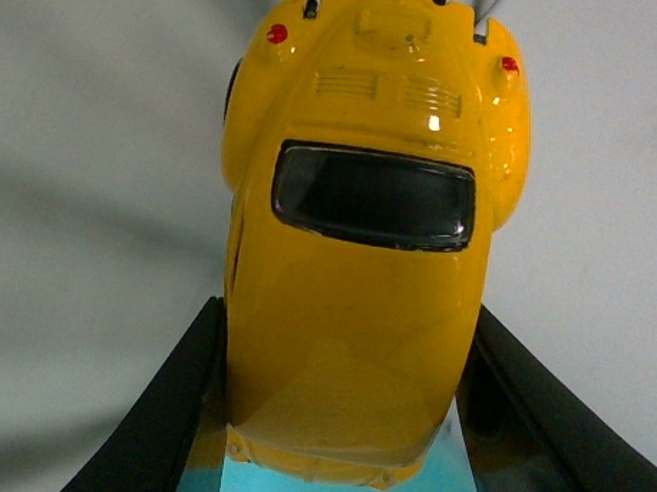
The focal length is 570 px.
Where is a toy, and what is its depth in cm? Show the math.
Position in the image: (365, 260)
Edges: (231, 219), (487, 250)
Span in pixels = √((487 − 231)² + (250 − 219)²) = 258 px
Actual span ≈ 3.4 cm
Distance from the camera = focal length × actual span / span in pixels = 570 × 3.4 / 258 = 7.5 cm
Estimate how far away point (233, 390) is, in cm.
8.2
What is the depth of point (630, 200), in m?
0.367
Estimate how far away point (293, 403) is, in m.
0.080
